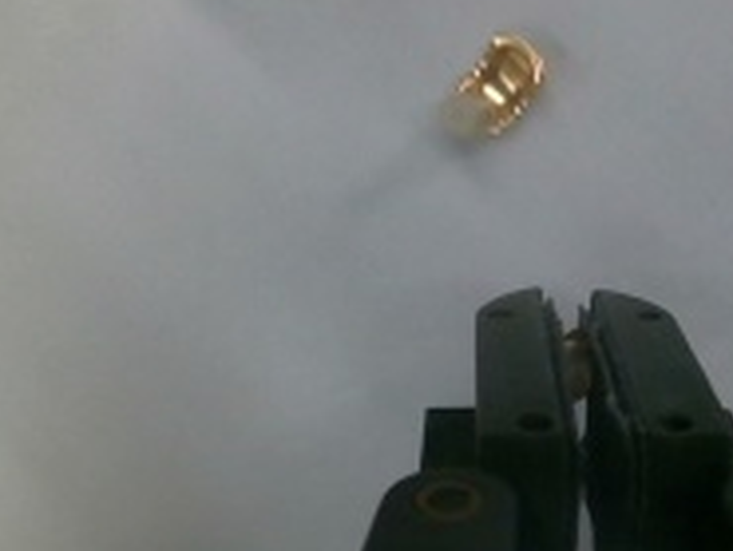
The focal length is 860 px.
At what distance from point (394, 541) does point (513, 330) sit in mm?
33

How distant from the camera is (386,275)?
0.124 meters

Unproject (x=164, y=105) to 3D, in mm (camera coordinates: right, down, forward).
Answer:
(-29, -25, 132)

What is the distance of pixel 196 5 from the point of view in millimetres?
130

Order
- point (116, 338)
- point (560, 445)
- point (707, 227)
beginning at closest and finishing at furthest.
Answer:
point (560, 445), point (707, 227), point (116, 338)

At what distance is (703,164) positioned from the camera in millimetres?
113

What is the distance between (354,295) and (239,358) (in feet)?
0.065

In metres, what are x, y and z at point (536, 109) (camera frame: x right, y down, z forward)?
(0.024, -0.023, 0.118)

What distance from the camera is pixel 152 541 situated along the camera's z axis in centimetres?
13.4

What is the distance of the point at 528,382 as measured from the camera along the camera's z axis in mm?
81

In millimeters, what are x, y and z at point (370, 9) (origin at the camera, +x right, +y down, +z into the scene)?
(1, -37, 124)

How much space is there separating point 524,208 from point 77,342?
70 mm

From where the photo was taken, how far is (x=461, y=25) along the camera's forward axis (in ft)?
0.395

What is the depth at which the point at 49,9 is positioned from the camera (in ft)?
0.445

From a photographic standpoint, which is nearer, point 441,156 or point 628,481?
point 628,481

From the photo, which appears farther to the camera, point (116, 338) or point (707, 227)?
point (116, 338)

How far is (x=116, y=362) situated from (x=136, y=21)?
0.164 feet

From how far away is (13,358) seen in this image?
139mm

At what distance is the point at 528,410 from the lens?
0.251ft

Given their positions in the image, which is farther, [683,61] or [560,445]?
[683,61]

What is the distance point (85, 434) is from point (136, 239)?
0.100ft

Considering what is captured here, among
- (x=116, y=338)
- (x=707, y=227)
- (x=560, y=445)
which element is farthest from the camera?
(x=116, y=338)

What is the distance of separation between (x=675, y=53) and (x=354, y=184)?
48 mm
